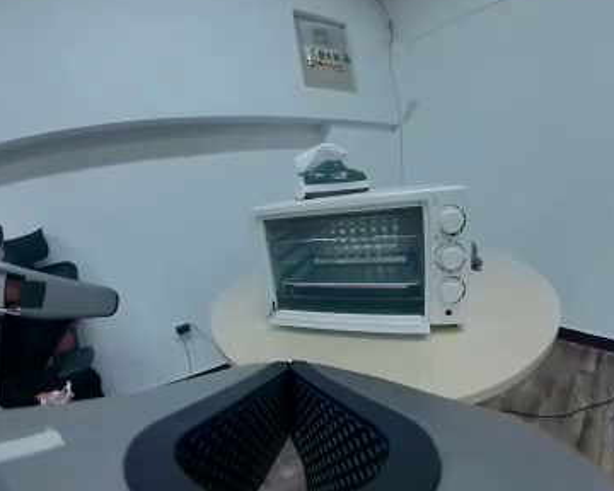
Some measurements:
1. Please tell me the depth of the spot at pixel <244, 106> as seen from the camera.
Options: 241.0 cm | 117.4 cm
117.4 cm
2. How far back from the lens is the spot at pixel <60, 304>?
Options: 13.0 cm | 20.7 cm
13.0 cm
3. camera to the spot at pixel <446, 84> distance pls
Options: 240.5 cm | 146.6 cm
146.6 cm
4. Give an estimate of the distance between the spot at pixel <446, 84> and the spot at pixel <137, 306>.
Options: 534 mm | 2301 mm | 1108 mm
2301 mm
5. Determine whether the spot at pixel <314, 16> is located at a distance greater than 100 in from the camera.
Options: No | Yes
No
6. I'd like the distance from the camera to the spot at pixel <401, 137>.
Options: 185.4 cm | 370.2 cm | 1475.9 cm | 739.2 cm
185.4 cm
